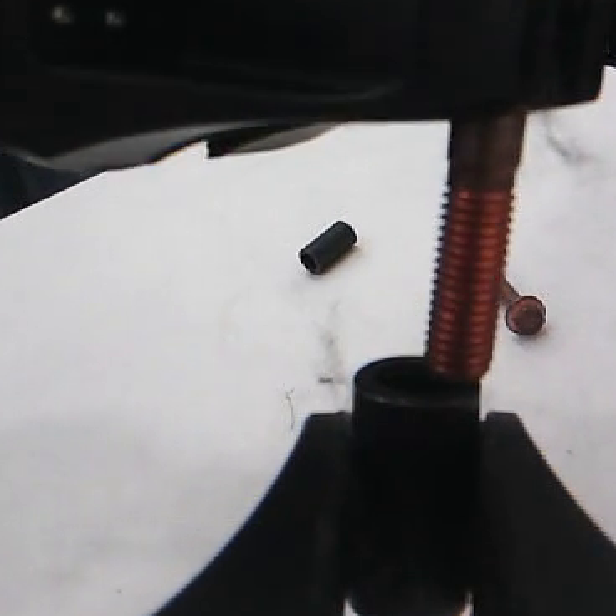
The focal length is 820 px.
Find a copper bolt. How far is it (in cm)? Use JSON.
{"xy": [474, 255], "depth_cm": 10.6}
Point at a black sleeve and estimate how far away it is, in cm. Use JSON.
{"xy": [412, 516], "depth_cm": 10.5}
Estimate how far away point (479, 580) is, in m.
0.096
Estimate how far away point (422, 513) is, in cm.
10.5
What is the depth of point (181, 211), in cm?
59.9
